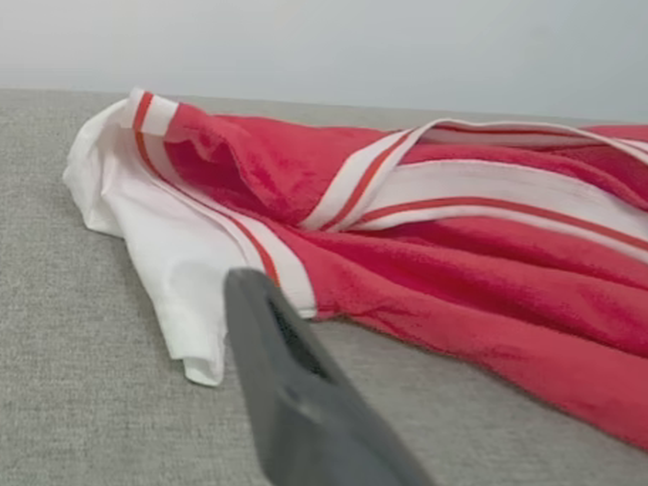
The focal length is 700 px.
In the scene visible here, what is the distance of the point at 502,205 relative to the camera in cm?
30.6

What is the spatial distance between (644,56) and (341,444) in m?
0.647

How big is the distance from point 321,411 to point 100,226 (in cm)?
21.1

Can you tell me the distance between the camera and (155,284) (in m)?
0.232

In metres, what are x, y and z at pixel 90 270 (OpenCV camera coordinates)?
(-0.086, 0.012, 0.256)

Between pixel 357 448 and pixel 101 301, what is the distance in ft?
0.604

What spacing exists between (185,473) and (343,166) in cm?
13.3

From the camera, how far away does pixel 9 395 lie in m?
0.206

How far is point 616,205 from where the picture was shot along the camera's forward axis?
31.5cm

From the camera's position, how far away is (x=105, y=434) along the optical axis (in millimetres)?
205

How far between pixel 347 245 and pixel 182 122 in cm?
7.5

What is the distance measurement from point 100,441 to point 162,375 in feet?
0.104

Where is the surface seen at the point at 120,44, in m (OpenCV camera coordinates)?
(-0.147, -0.148, 0.502)

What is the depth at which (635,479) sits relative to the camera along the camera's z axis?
24.7 cm

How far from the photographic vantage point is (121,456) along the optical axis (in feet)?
0.660

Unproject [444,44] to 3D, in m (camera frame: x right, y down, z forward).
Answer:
(0.089, -0.154, 0.588)

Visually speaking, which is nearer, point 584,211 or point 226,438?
point 226,438

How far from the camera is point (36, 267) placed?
25.1cm

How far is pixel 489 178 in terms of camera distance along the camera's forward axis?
12.08 inches
